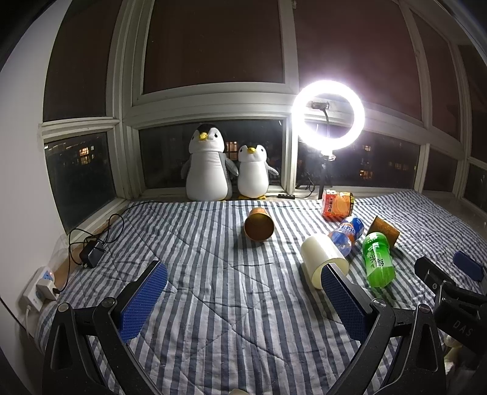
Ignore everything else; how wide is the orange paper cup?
75 mm
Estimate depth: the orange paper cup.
460 mm
